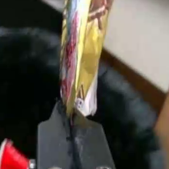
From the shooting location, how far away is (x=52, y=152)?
0.104 meters

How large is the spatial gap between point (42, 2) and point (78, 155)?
0.761m

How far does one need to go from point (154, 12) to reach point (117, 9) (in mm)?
109

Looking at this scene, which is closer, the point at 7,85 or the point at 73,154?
the point at 73,154

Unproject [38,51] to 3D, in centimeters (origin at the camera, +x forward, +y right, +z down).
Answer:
(27.9, -5.5, -2.9)

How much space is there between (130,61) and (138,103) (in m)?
0.420

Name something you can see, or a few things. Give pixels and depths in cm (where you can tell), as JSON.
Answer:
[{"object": "wrapper", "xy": [84, 25]}, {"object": "bin", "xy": [4, 73], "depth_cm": 27.2}]

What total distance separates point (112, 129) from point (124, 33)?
1.442ft

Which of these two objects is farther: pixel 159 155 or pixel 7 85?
pixel 7 85

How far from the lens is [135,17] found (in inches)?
25.05

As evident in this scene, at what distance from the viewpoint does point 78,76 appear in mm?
128

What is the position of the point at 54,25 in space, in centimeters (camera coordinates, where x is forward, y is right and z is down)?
(88.5, -11.3, -16.3)

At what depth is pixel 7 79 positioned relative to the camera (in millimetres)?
278

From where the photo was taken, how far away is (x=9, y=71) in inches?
10.84

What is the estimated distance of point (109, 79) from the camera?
0.250 m

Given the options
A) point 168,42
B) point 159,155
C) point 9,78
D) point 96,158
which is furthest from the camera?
point 168,42

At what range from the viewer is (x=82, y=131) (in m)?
0.118

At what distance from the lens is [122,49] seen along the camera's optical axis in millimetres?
671
